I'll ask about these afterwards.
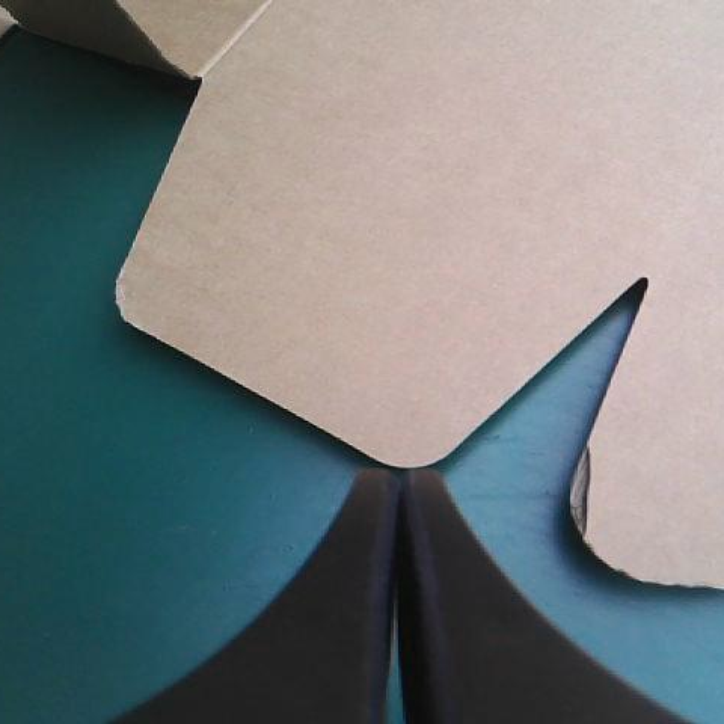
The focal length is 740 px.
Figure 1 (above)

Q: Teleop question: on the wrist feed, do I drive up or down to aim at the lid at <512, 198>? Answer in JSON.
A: {"result": "up"}
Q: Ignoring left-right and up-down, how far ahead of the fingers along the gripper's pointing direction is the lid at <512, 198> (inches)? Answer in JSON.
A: {"result_in": 6.3}
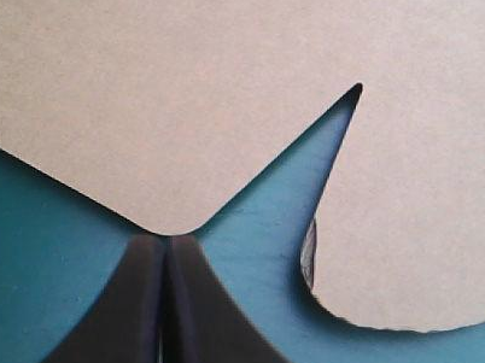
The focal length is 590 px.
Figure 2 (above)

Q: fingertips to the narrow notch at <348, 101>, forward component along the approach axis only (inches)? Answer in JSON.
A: {"result_in": 5.2}
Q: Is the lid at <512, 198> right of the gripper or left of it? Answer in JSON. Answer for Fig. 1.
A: {"result": "right"}
